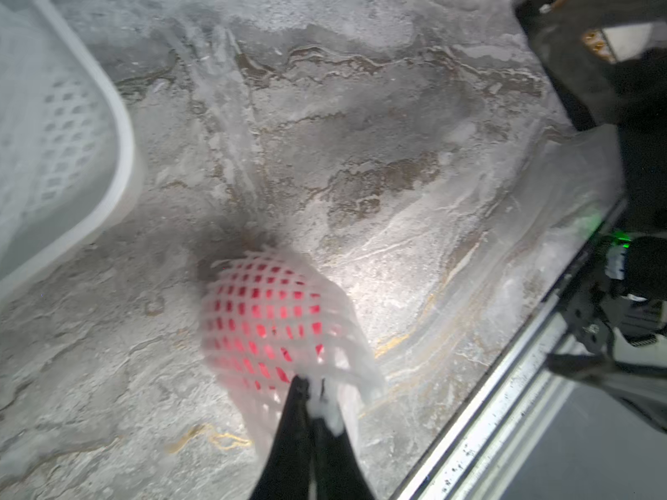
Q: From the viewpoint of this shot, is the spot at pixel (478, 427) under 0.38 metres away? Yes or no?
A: Yes
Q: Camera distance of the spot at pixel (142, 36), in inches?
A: 7.0 inches
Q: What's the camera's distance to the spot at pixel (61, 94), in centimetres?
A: 12.4 centimetres
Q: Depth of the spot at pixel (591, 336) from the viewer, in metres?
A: 0.330 metres
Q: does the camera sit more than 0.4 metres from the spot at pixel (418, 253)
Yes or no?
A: No
